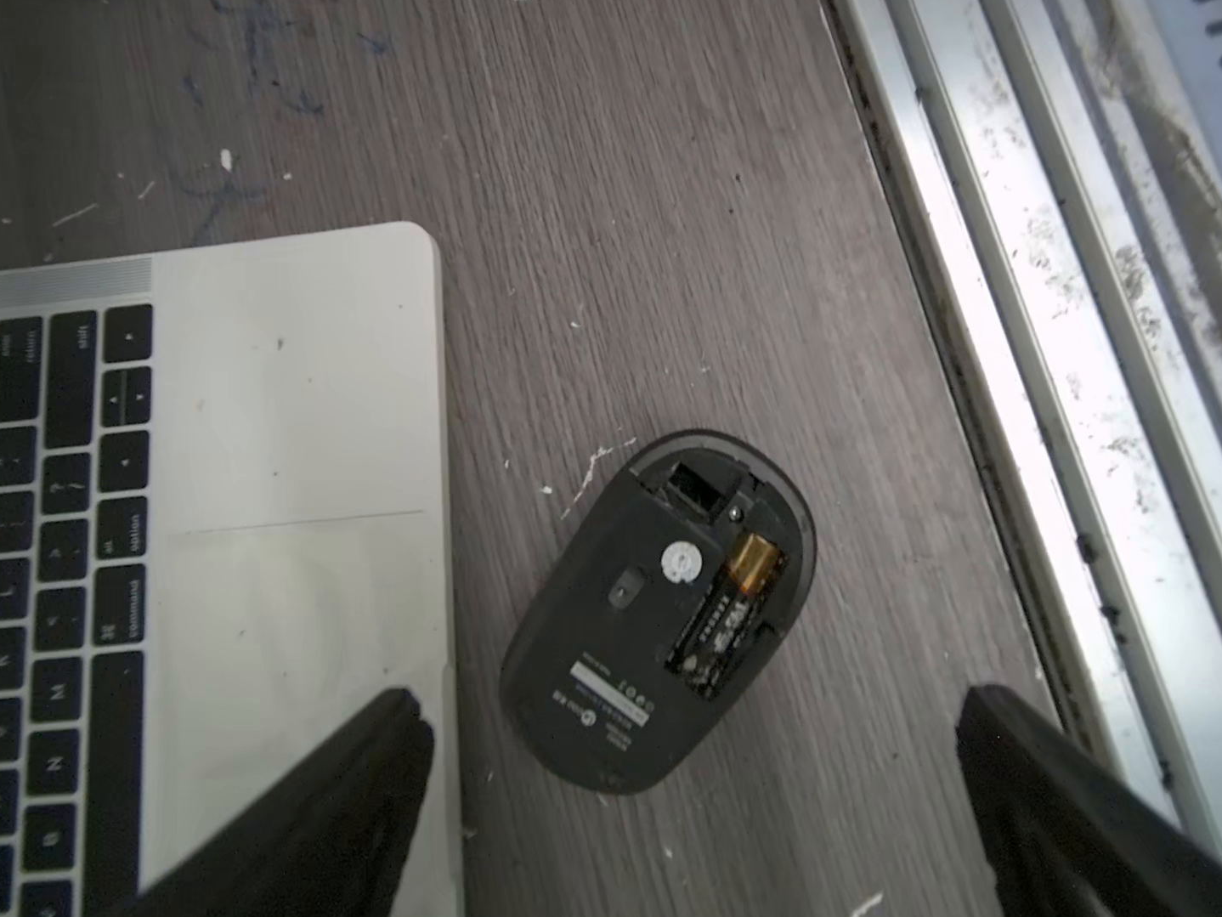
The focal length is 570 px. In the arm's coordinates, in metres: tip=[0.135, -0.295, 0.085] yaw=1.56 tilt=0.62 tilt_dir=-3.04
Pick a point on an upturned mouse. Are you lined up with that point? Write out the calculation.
Upturned mouse: pixel (652, 614)
Going straight down, the gripper lands at: (698, 641)
Offset right in the image ≈ -0.012 m
Offset up in the image ≈ 0.007 m
Image right, in the arm's axes = (cos(yaw), sin(yaw)) = (cos(1.56), sin(1.56)) = (0.011, 1.000)
Image up, in the arm's axes = (-sin(yaw), cos(yaw)) = (-1.000, 0.011)
Move = offset right × image right + offset up × image up = -0.012 × (0.011, 1.000) + 0.007 × (-1.000, 0.011) = (-0.007, -0.012) m
Target = tip + move = (0.135, -0.295) + (-0.007, -0.012) = (0.128, -0.307) m
Length of the move = √((-0.007)² + (-0.012)²) = 0.014 m
Lined up (within 0.02 m)? 0.014 < 0.02, so yes
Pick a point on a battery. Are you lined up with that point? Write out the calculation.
Battery: pixel (736, 601)
Going straight down, the gripper lands at: (698, 641)
Offset right in the image ≈ 0.010 m
Offset up in the image ≈ 0.010 m
Image right, in the arm's axes = (cos(yaw), sin(yaw)) = (cos(1.56), sin(1.56)) = (0.011, 1.000)
Image up, in the arm's axes = (-sin(yaw), cos(yaw)) = (-1.000, 0.011)
Move = offset right × image right + offset up × image up = 0.010 × (0.011, 1.000) + 0.010 × (-1.000, 0.011) = (-0.010, 0.010) m
Target = tip + move = (0.135, -0.295) + (-0.010, 0.010) = (0.125, -0.285) m
Length of the move = √((-0.010)² + 0.010²) = 0.014 m
Lined up (within 0.02 m)? 0.014 < 0.02, so yes
